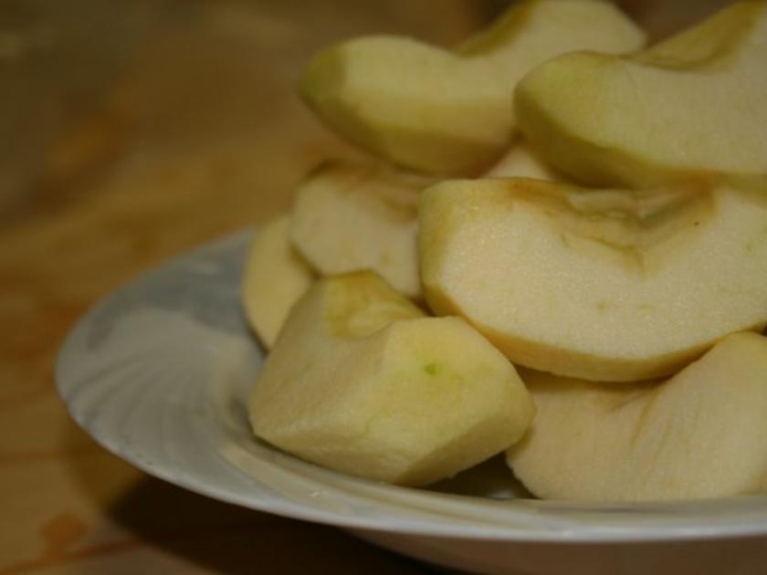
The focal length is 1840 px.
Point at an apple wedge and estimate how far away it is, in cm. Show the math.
Pixel: (385, 387)
Opposite edges: (265, 362), (530, 417)
Size in pixels = √((530 - 265)² + (417 - 362)²) = 271 px
Real size ≈ 4.7 cm
Distance = focal length × real size / size in pixels = 1840 × 4.7 / 271 = 31.9 cm
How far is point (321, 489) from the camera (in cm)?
31.0
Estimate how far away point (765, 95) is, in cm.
34.5
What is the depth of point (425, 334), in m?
0.317
